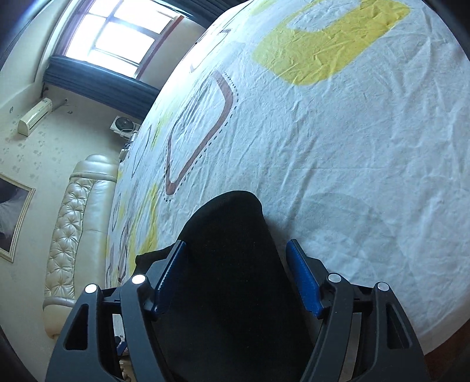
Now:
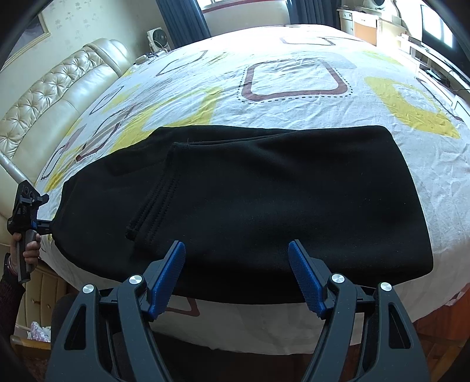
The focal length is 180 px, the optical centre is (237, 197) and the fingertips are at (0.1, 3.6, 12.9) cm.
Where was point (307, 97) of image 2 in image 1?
[198, 159]
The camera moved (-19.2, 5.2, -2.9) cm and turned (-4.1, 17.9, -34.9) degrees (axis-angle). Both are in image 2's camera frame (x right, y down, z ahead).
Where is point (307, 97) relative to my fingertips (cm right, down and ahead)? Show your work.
Match in image 1: (198, 159)
Lens distortion: too large to triangulate
Depth by eye ≈ 24.8 cm
Right of the camera ≈ 11.6 cm
Down from the camera ≈ -16.4 cm
From the fingertips = (right, down, depth) − fingertips = (11.6, -16.4, 24.8) − (0.1, 3.6, 12.9) = (11.5, -20.0, 11.9) cm
Is that point where the fingertips would close? no
